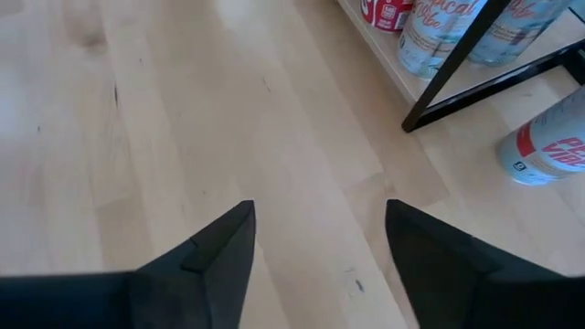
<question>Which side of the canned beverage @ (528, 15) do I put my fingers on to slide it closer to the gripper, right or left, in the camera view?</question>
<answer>Right.</answer>
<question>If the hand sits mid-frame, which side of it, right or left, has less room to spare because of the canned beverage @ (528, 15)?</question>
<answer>Right.</answer>
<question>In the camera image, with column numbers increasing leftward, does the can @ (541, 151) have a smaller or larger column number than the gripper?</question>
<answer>Smaller.</answer>
